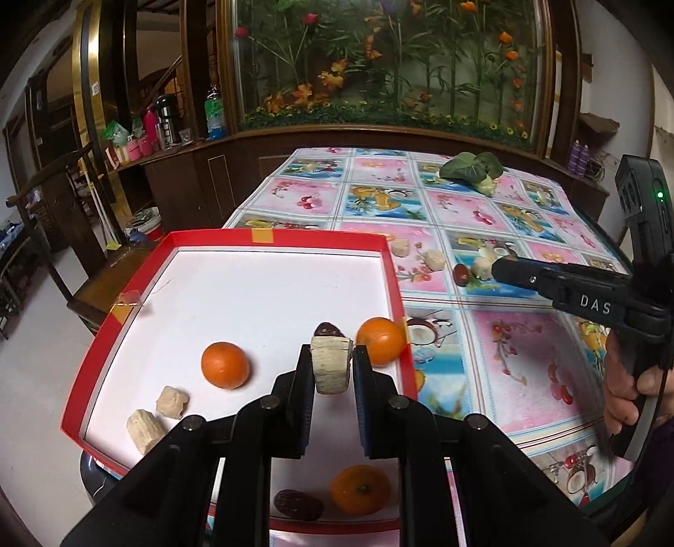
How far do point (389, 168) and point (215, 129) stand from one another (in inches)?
44.92

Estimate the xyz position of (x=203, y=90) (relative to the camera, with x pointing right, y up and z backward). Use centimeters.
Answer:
(-75.4, 112.3, -103.8)

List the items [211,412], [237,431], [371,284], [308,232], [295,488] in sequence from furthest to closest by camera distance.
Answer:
1. [308,232]
2. [371,284]
3. [211,412]
4. [295,488]
5. [237,431]

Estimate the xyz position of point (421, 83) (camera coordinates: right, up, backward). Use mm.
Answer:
(447, 1044, -990)

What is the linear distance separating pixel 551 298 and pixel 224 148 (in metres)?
1.505

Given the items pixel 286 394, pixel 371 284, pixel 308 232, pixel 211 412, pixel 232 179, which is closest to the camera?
pixel 286 394

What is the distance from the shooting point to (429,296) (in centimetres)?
24.6

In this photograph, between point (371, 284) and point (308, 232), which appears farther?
point (308, 232)

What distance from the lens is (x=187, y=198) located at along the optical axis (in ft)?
4.234

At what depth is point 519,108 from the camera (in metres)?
0.931

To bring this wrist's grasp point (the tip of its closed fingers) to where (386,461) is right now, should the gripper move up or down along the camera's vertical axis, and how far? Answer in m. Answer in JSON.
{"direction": "down", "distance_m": 0.076}

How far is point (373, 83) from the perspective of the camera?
40.10 inches

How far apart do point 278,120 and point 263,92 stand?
207 millimetres

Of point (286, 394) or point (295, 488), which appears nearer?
point (286, 394)

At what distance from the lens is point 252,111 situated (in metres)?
1.160

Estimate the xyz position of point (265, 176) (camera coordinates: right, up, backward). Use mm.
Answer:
(-386, 608, -1332)

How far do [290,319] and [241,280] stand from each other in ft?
0.242

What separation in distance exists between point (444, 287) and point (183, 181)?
148.9 centimetres

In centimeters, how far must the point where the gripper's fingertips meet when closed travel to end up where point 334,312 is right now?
9.3

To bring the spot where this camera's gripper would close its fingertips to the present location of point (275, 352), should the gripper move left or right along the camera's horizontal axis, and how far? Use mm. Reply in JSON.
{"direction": "left", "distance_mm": 45}

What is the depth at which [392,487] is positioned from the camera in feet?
0.394

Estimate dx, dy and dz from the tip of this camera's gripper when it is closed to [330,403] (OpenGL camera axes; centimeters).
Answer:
(-0.3, -4.5, -3.2)

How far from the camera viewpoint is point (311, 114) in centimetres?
113.6

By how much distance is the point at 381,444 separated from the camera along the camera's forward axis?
67mm

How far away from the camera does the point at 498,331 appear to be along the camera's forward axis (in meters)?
0.208

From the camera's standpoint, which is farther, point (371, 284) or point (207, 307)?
point (371, 284)

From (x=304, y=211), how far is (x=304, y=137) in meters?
1.015
